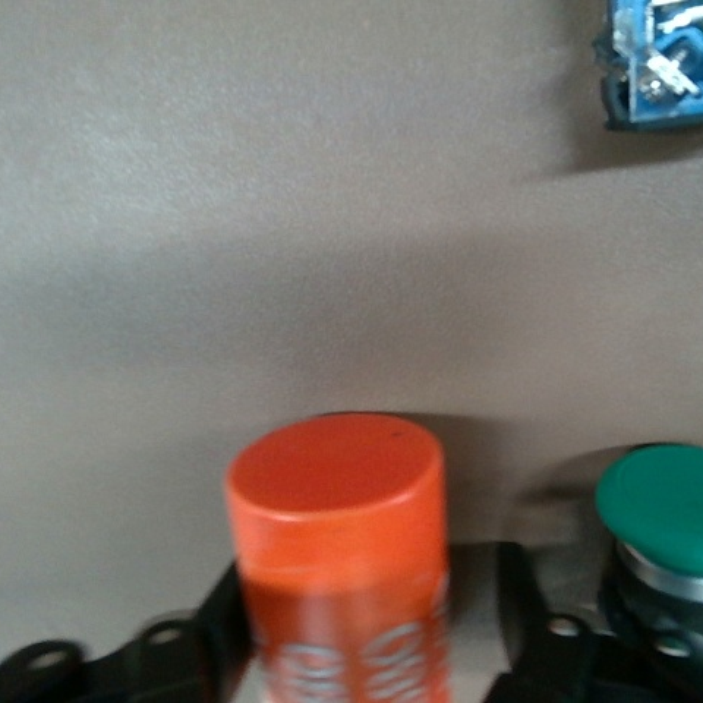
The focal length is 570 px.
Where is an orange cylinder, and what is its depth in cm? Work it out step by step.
Pixel: (334, 497)
Opposite edges: (238, 564), (445, 555)
Span in the image = √((445 - 238)² + (564 - 555)²) = 207 px
True span ≈ 4.2 cm
Distance = focal length × true span / span in the image = 570 × 4.2 / 207 = 11.6 cm
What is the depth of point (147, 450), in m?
0.153
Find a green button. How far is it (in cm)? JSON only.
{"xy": [693, 508], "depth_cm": 11.5}
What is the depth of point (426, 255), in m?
0.125
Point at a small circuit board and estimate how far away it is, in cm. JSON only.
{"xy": [686, 62], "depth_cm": 8.6}
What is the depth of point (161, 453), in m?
0.152
